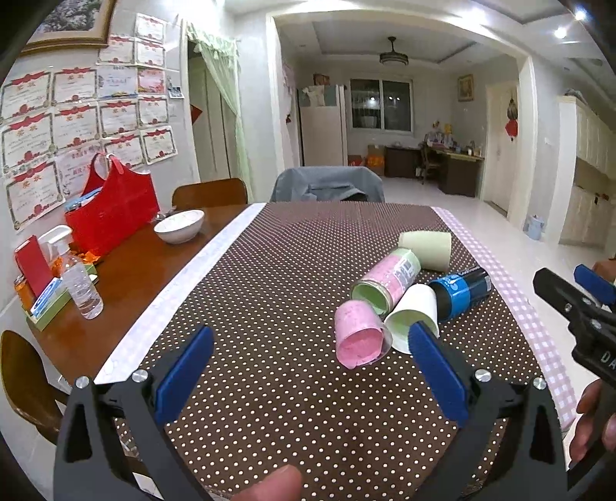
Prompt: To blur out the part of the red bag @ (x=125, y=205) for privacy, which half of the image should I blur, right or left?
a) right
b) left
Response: b) left

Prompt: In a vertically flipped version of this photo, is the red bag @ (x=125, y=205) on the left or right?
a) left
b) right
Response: a) left

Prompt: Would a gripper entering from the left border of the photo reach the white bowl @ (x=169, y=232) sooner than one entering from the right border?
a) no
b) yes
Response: b) yes

